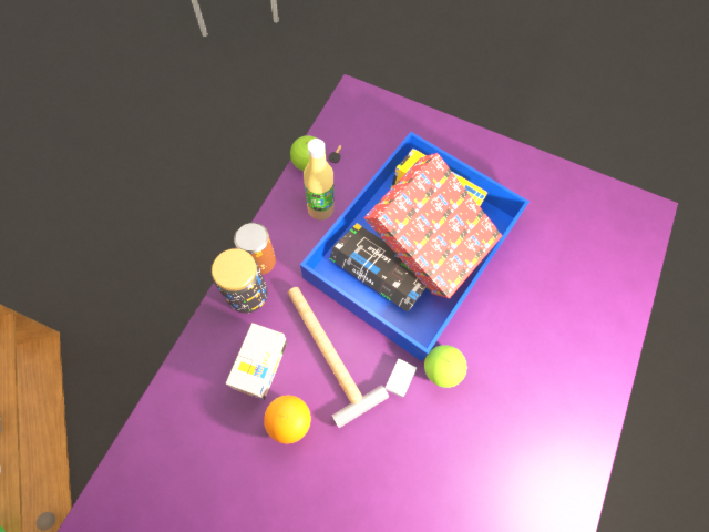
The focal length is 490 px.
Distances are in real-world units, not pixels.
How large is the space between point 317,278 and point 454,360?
0.305m

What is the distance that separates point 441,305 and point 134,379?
137.4 centimetres

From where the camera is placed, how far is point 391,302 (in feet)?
3.323

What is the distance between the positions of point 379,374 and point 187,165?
1651 mm

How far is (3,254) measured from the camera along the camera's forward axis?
203.8 centimetres

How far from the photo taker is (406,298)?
3.123ft

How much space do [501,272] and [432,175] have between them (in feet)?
0.984

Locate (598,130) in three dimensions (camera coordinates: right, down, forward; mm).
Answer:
(1181, -656, 2366)

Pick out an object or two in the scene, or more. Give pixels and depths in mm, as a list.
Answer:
- jar (239, 280): 870 mm
- bottle (318, 183): 949 mm
- box (257, 361): 888 mm

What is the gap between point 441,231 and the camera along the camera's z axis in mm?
896

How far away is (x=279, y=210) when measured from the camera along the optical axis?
109.1 cm

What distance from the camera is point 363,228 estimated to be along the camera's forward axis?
1031mm

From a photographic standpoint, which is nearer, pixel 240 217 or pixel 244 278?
pixel 244 278

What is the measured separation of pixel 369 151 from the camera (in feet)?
3.796

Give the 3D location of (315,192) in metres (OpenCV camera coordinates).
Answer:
(-0.079, -0.147, 0.975)

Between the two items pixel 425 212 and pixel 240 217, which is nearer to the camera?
pixel 425 212

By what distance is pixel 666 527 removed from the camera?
171.9cm

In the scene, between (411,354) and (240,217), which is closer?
(411,354)
